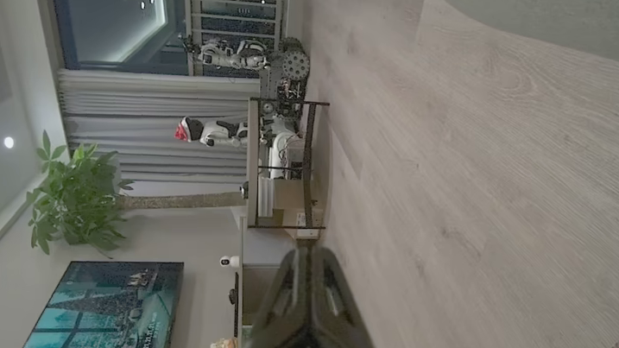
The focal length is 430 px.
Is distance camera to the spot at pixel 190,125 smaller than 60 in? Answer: no
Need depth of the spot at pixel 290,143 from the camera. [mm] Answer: 3132 mm
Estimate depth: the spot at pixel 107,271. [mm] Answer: 2640 mm
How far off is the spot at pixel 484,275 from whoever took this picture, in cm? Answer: 87.4 cm
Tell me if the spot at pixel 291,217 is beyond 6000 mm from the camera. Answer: no
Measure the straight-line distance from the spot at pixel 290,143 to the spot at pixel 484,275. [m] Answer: 2.349 m
